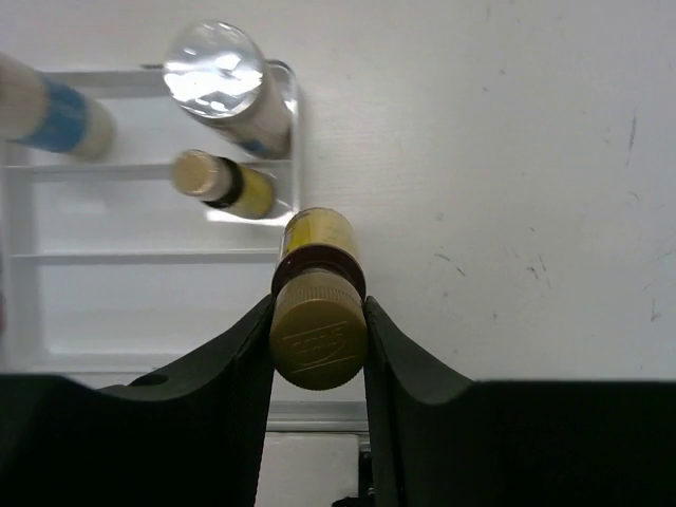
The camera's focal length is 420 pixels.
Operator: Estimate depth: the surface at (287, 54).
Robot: The surface at (287, 54) sits about 15.3 inches away.
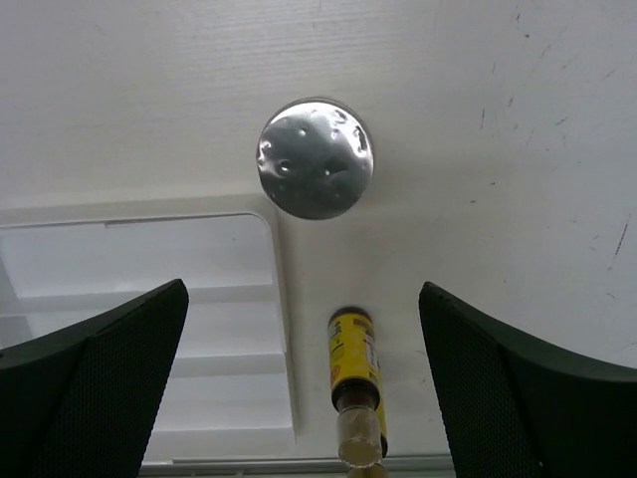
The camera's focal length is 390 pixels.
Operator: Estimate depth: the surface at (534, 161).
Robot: The surface at (534, 161) sits about 12.8 inches away.
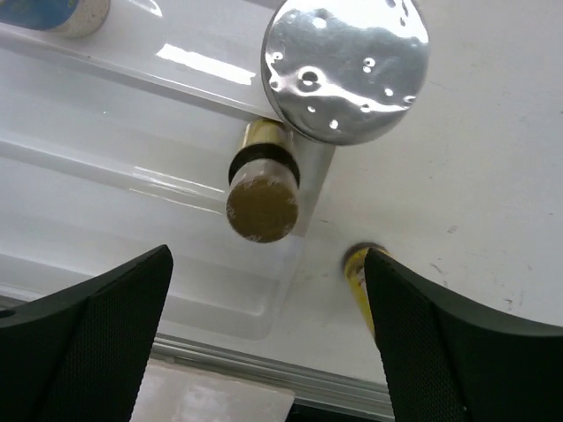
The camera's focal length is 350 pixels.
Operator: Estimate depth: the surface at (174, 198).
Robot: The surface at (174, 198) sits about 11.3 inches away.
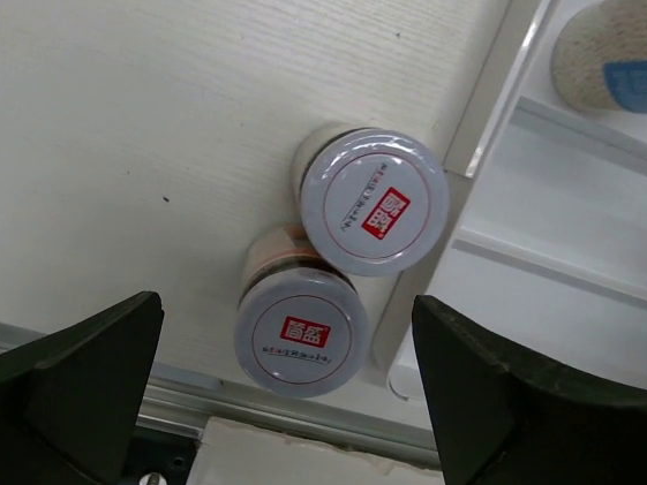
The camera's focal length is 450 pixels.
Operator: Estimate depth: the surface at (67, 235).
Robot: The surface at (67, 235) sits about 10.5 inches away.
